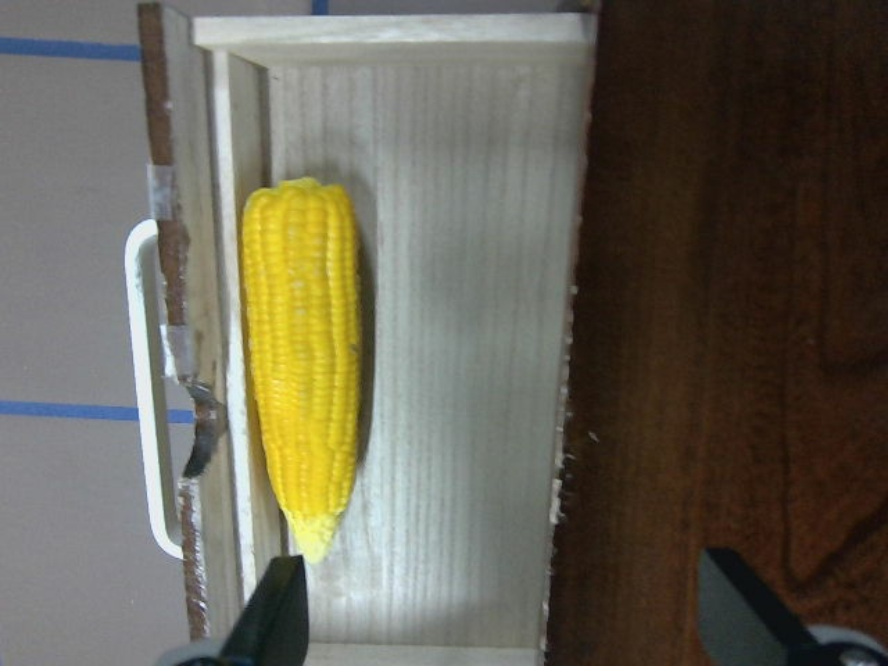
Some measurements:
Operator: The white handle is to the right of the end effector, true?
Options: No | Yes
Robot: No
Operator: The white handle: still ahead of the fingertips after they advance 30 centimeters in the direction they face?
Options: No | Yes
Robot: No
